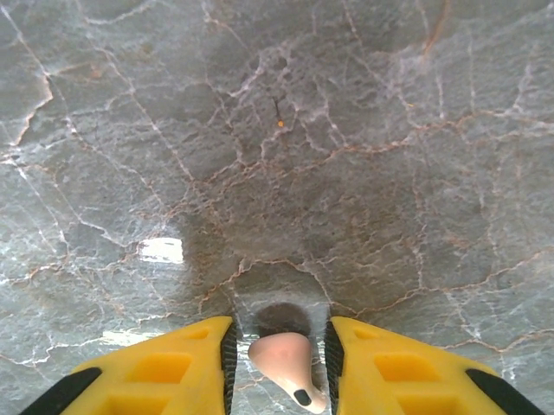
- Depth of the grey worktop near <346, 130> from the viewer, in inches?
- about 2.7 in
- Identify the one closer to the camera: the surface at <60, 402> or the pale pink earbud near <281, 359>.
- the surface at <60, 402>
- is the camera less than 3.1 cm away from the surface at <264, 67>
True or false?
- false
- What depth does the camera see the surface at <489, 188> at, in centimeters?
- about 7.2 cm
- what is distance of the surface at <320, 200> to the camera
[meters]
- about 0.076 m
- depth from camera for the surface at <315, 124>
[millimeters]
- about 69 mm
